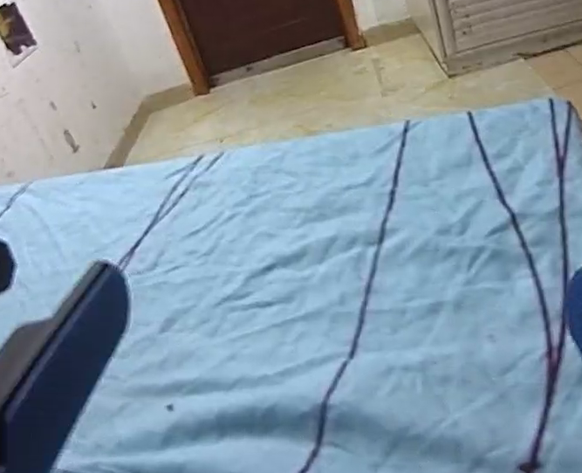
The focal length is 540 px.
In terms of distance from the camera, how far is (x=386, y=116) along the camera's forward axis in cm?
191.5

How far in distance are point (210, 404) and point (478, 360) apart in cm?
11.3

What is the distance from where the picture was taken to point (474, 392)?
189mm

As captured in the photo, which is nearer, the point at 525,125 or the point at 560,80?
the point at 525,125

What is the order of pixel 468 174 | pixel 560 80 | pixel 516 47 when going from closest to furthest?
pixel 468 174
pixel 560 80
pixel 516 47

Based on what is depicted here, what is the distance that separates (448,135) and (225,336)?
18.2 cm

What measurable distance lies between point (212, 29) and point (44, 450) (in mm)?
2703

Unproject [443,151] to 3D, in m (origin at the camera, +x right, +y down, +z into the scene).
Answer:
(0.091, -0.050, 0.311)

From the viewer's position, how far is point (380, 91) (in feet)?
6.835

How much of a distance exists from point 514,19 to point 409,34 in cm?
70.6

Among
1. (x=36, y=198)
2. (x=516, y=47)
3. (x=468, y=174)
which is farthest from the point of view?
(x=516, y=47)

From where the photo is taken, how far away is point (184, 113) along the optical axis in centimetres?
257.1

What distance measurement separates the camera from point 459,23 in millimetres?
1857

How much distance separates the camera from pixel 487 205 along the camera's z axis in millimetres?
262

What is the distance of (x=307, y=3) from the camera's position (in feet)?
7.992

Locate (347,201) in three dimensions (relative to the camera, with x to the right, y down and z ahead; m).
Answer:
(0.032, -0.020, 0.305)

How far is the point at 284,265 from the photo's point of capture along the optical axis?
0.286 m

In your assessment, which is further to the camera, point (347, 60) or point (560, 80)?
point (347, 60)

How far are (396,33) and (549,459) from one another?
8.476ft

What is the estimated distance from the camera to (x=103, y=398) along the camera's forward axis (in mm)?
249

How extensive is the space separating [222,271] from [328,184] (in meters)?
0.084

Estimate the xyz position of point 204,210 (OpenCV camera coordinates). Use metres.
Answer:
(-0.057, -0.016, 0.352)

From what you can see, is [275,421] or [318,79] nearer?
[275,421]
